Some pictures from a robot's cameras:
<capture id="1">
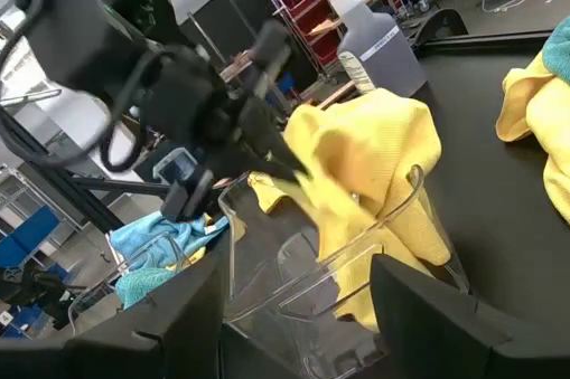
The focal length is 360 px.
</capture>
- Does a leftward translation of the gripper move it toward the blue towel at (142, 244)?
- Yes.
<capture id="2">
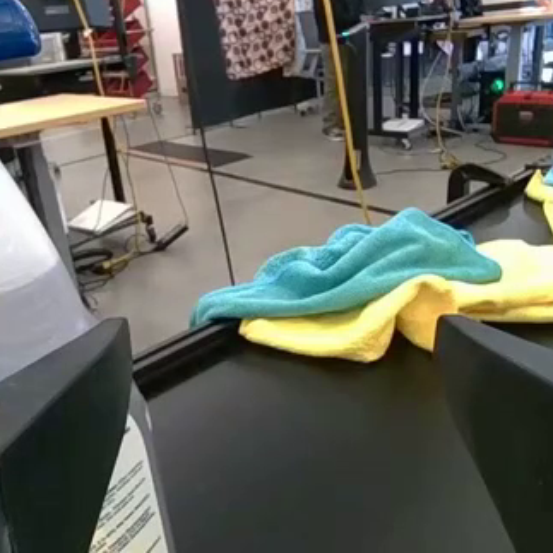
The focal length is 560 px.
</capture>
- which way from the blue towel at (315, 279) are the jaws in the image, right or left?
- Left.
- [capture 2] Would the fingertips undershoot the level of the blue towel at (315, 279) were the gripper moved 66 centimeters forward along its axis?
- No.
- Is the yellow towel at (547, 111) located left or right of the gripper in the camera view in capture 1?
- Right.
